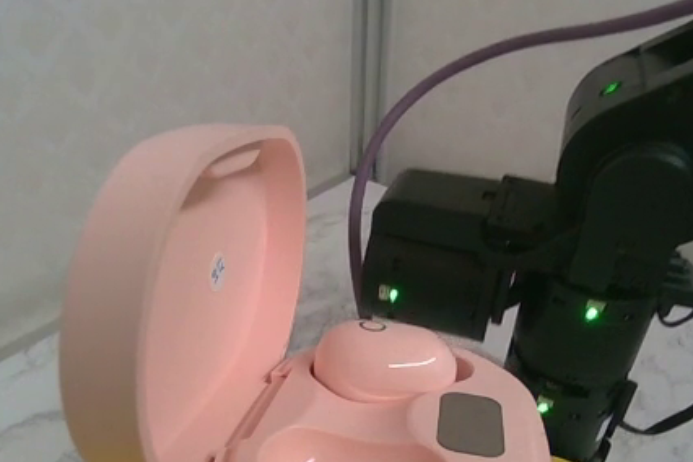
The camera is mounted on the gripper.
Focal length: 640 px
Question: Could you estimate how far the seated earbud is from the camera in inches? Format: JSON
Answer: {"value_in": 3.7}

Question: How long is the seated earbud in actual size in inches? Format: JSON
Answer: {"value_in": 0.8}

